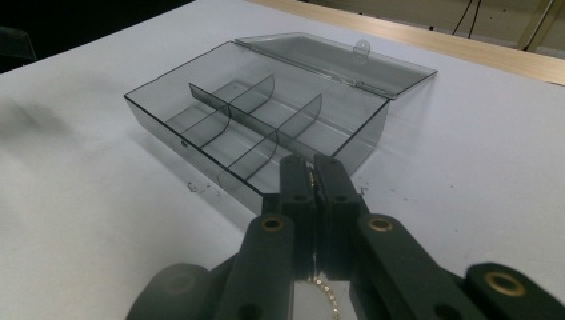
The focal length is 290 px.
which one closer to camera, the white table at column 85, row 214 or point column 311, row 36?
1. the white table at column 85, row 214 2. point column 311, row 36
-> 1. the white table at column 85, row 214
